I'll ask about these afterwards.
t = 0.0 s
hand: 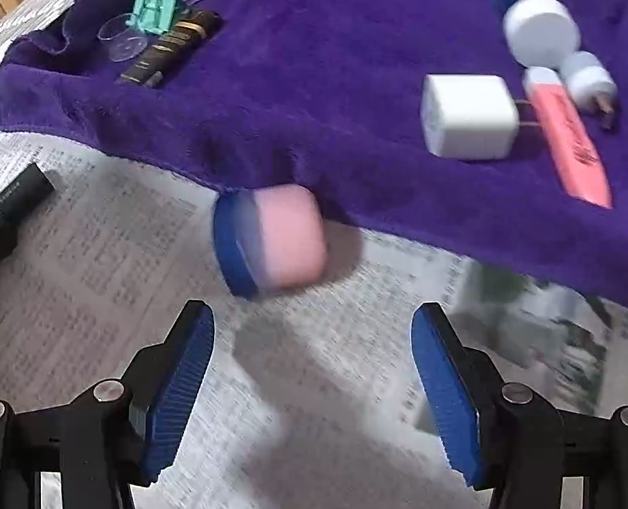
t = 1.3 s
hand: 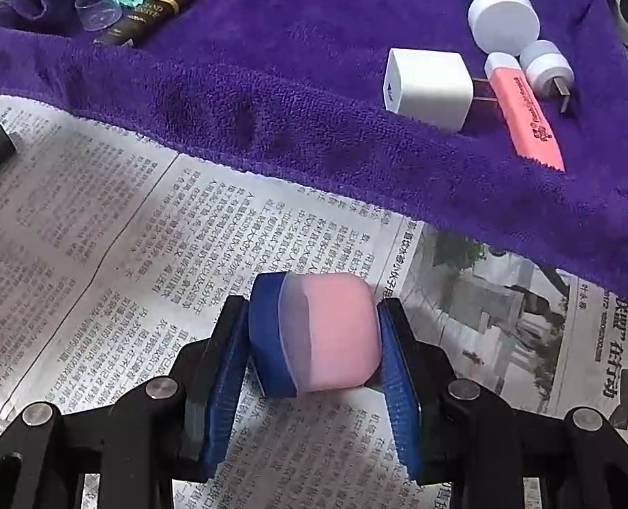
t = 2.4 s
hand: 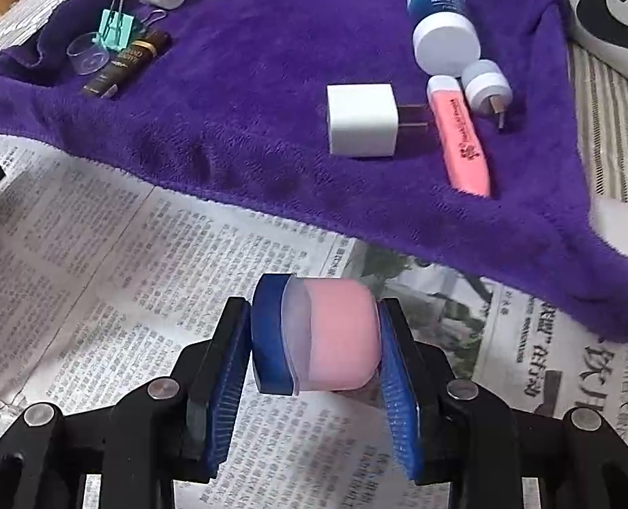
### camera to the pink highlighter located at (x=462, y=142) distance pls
170 mm

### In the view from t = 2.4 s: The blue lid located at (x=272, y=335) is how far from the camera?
109 mm

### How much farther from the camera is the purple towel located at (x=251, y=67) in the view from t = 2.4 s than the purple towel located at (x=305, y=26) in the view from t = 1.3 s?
29 mm

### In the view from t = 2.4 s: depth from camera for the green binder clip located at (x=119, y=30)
231 mm

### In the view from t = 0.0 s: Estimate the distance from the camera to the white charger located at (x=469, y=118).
130 mm

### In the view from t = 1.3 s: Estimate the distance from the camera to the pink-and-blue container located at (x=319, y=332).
111 mm

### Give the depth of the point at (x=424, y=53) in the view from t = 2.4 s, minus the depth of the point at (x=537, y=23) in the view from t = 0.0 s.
48 mm

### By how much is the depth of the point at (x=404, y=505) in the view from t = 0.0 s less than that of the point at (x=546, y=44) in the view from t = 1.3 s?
50 mm

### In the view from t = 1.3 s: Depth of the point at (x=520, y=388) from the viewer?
117 mm

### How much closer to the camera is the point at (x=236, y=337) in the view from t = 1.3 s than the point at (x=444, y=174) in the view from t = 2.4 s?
74 mm

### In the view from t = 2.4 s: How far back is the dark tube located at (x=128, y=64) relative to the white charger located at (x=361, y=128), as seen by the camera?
51 mm

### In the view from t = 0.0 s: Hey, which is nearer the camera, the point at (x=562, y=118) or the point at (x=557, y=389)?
the point at (x=557, y=389)

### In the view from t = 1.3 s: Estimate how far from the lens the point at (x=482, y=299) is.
132 mm

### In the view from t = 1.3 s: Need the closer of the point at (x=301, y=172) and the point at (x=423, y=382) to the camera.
the point at (x=423, y=382)

